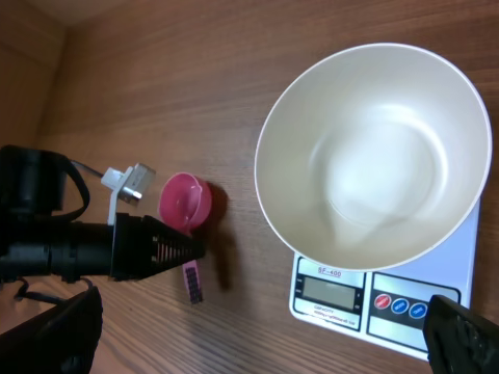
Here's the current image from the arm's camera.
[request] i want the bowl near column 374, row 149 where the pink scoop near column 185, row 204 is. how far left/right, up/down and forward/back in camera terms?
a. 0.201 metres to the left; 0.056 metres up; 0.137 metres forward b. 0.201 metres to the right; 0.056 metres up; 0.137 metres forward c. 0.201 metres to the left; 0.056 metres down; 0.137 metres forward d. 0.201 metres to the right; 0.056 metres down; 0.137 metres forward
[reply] c. 0.201 metres to the left; 0.056 metres down; 0.137 metres forward
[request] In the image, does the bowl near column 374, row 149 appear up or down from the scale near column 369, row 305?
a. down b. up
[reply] b. up
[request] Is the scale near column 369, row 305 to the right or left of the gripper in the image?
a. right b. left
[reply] a. right
